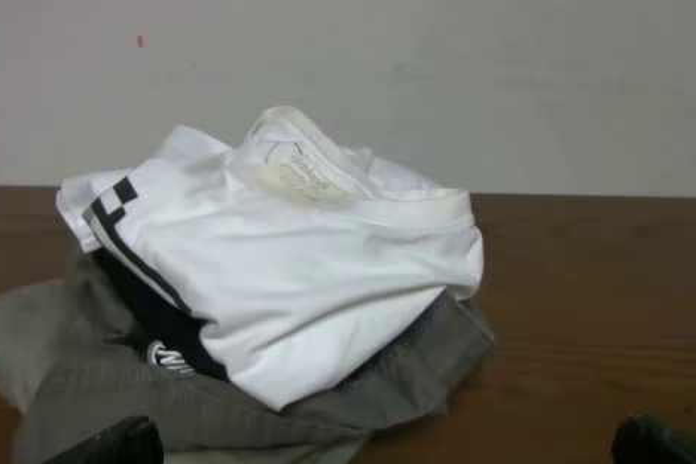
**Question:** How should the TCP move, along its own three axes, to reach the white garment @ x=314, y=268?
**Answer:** Left by 4.0 centimetres, then down by 4.2 centimetres, then forward by 16.3 centimetres.

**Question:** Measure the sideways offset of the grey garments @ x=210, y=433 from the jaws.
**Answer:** Left by 8.7 centimetres.

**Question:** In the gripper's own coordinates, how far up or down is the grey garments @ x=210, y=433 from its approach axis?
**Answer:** Down by 10.4 centimetres.

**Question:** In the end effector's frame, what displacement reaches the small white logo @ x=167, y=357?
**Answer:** Left by 11.5 centimetres, then down by 7.9 centimetres, then forward by 13.2 centimetres.

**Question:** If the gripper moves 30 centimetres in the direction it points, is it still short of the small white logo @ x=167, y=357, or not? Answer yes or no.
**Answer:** No.

